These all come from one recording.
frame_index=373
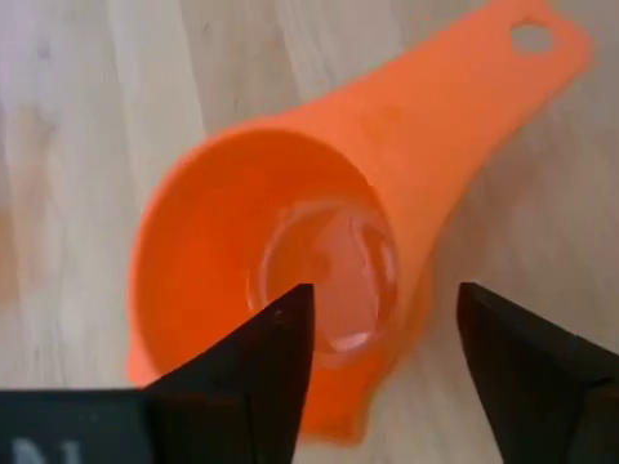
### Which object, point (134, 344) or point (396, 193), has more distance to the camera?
point (134, 344)

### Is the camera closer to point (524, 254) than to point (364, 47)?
yes

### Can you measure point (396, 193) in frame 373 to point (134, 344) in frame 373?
9 centimeters

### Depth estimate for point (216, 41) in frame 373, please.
19 centimeters

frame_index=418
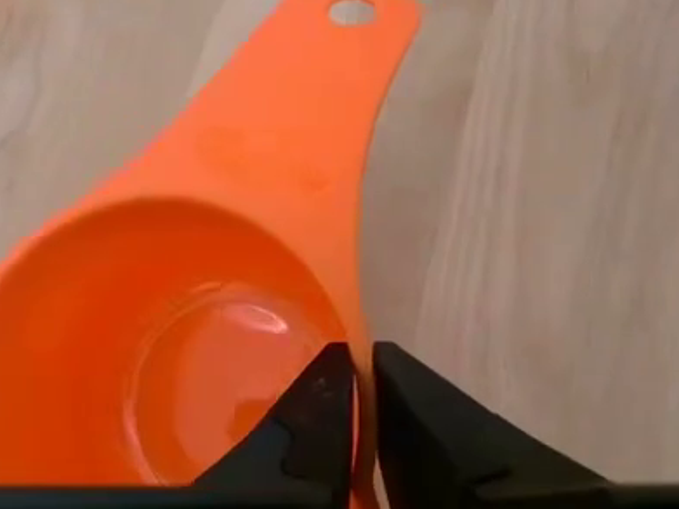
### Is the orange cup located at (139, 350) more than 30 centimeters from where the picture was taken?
no

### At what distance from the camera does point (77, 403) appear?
11 centimeters

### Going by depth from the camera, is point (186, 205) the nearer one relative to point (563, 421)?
yes

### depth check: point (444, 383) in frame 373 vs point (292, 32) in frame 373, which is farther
point (292, 32) in frame 373

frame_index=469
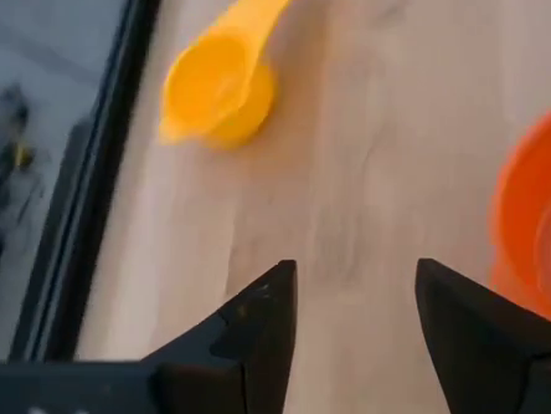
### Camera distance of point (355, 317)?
17 centimeters

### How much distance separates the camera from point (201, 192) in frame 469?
25 centimeters

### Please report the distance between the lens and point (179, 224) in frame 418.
12 centimeters

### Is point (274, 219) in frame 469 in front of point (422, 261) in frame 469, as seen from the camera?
no

